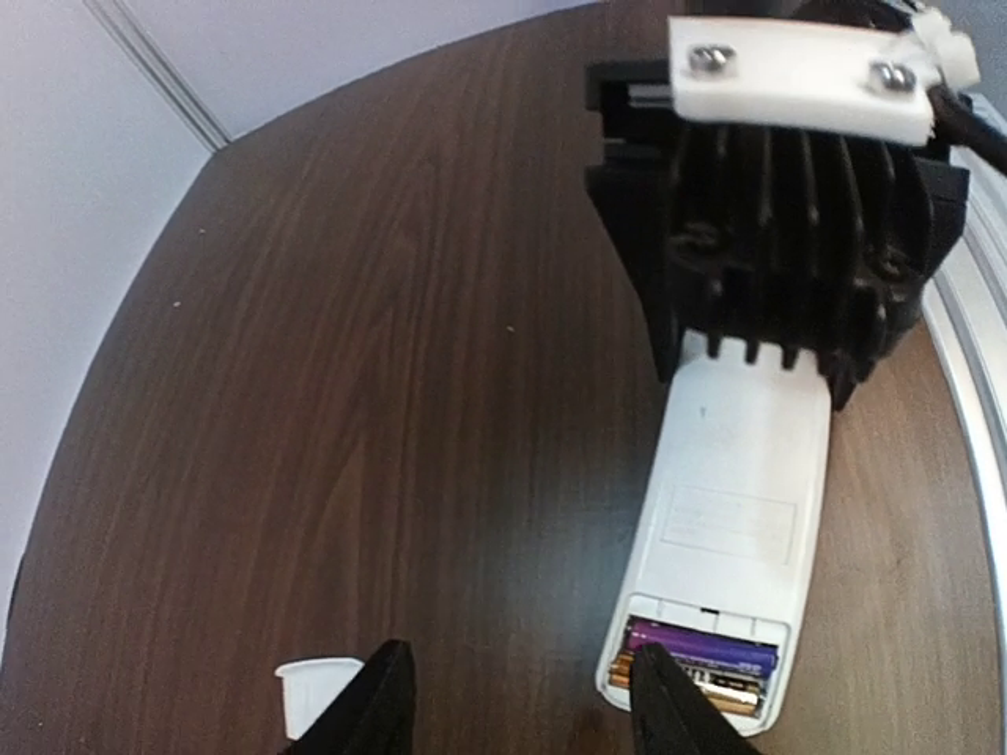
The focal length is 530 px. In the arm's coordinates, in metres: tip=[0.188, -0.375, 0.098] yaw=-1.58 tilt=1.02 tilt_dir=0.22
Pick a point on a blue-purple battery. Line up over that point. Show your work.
Blue-purple battery: at (715, 651)
Going straight down, the gripper lands at: (594, 674)
Error right in the image ≈ 0.037 m
Error up in the image ≈ 0.003 m
Image right, in the arm's axes = (cos(yaw), sin(yaw)) = (cos(-1.58), sin(-1.58)) = (-0.009, -1.000)
Image up, in the arm's axes = (-sin(yaw), cos(yaw)) = (1.000, -0.009)
Move = error right × image right + error up × image up = 0.037 × (-0.009, -1.000) + 0.003 × (1.000, -0.009) = (0.003, -0.037) m
Goal = tip + move = (0.188, -0.375) + (0.003, -0.037) = (0.191, -0.412) m
Distance to move = √(0.003² + (-0.037)²) = 0.037 m
Lined up before moving (within 0.02 m)? 0.037 ≥ 0.02, so no
